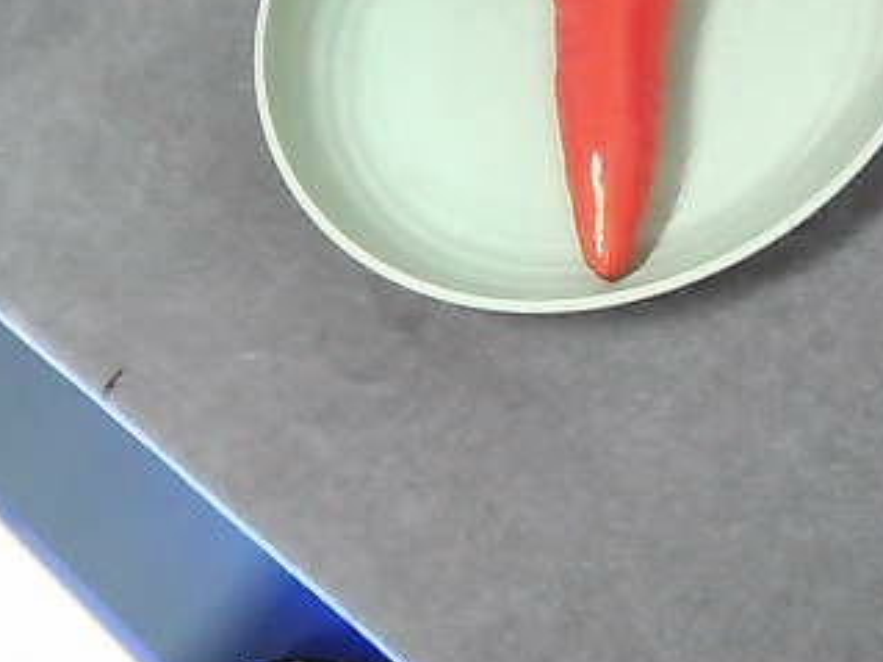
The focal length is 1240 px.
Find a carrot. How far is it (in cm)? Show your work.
Pixel: (613, 6)
Edge pixels: (554, 40), (668, 47)
Apparent size = √((668 - 554)² + (47 - 40)²) = 114 px
Physical size ≈ 3.2 cm
Distance from the camera = focal length · physical size / apparent size = 1240 · 3.2 / 114 = 34.8 cm
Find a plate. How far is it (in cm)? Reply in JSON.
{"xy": [798, 59], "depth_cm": 35.5}
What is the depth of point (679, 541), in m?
0.334
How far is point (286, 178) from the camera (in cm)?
38.6
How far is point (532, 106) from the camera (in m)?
0.382
